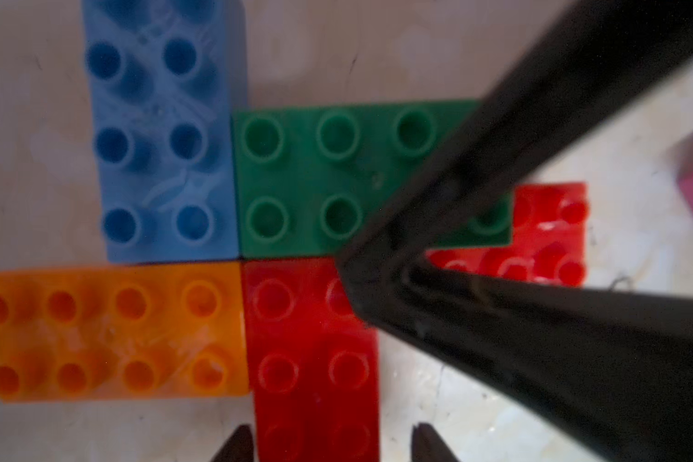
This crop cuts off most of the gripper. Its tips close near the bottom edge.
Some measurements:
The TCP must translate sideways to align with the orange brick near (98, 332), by 6cm left.
